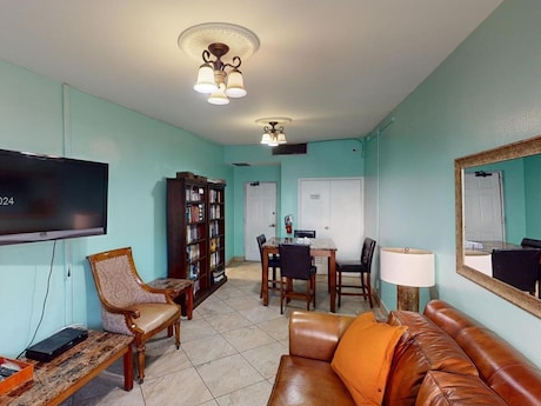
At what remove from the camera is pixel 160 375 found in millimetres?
2488

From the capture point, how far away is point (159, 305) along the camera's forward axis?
288cm

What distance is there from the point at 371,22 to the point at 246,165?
4960 millimetres

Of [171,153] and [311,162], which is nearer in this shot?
[171,153]

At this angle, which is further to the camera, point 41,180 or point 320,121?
point 320,121

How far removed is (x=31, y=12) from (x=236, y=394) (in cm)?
281

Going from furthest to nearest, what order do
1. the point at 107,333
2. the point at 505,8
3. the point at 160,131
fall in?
the point at 160,131 → the point at 107,333 → the point at 505,8

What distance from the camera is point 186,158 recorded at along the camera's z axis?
15.3 feet

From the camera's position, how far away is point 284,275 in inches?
158

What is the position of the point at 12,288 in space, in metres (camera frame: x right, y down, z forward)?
(-1.92, 0.64, 2.07)

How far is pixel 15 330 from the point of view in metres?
2.10

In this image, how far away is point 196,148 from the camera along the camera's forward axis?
5044 mm

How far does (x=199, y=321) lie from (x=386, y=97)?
3.25 meters

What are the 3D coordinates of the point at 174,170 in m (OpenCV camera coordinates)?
(-1.42, -0.48, 4.32)

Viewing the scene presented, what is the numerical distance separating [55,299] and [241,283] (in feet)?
10.6

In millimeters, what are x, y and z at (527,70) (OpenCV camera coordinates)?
(1131, -592, 1476)

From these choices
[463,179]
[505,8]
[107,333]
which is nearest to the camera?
[505,8]

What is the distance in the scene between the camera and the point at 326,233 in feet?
19.3

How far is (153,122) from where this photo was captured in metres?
3.78

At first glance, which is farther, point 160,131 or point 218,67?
point 160,131

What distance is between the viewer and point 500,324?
5.31 feet

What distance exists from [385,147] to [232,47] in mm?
2817

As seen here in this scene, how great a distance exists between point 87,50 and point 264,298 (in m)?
3.54
